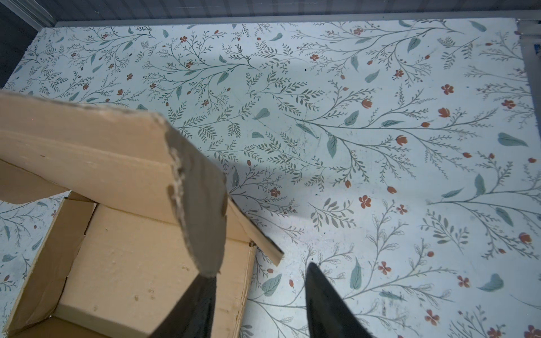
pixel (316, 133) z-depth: 31.0 centimetres
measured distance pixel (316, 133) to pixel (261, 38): 23.0 centimetres
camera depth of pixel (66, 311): 28.1 centimetres
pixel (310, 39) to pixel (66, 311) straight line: 58.6 centimetres
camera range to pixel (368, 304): 23.3 centimetres
